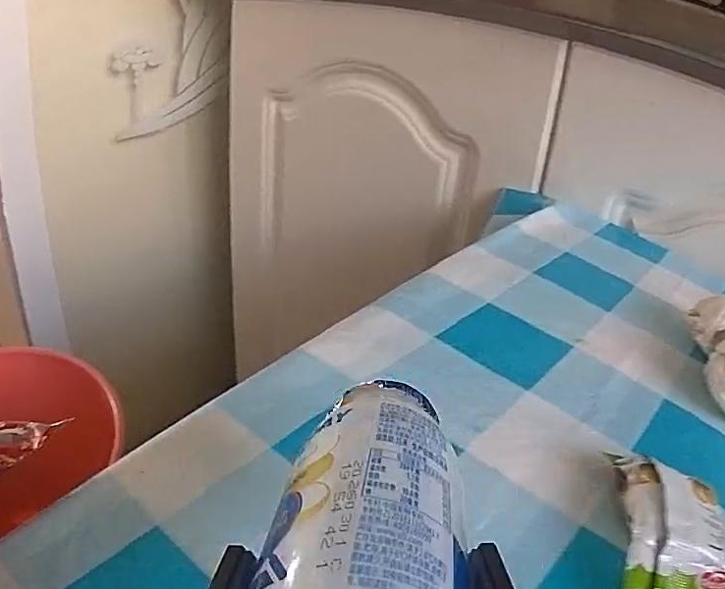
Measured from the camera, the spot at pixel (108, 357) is 82.1 cm away.
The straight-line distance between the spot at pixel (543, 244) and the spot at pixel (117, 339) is 63.3 cm.
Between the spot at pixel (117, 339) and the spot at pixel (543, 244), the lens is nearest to the spot at pixel (543, 244).
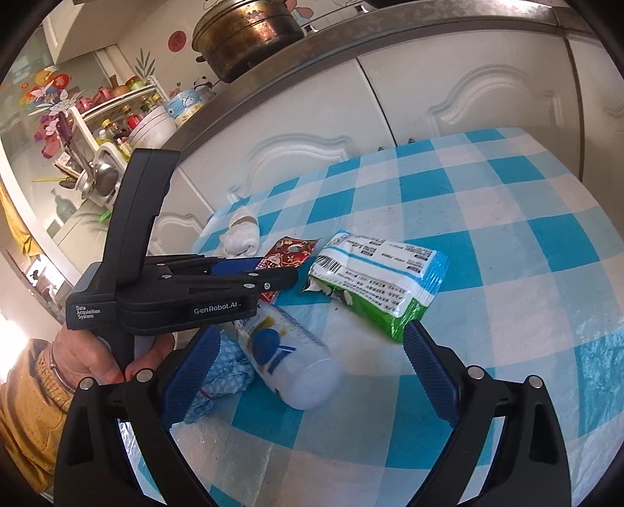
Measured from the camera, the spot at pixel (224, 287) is 13.2 cm away.
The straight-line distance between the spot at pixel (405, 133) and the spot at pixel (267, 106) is 22.5 cm.
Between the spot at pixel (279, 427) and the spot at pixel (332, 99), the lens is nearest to the spot at pixel (279, 427).
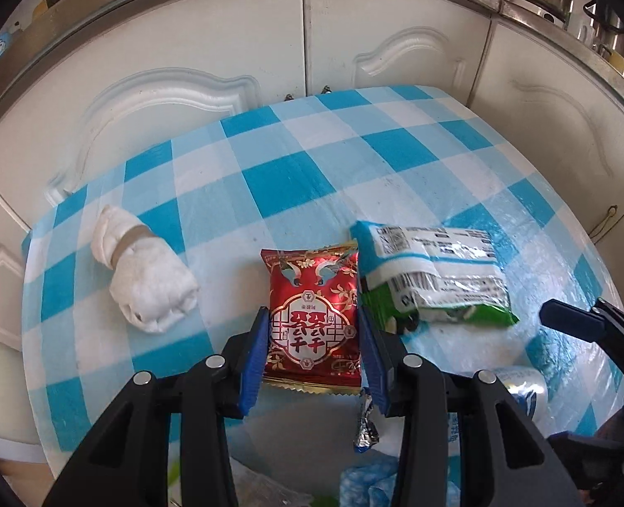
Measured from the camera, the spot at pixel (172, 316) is 12.3 cm away.
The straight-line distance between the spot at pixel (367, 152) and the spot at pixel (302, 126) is 7.0 cm.
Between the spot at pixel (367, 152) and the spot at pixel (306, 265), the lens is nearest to the spot at pixel (306, 265).
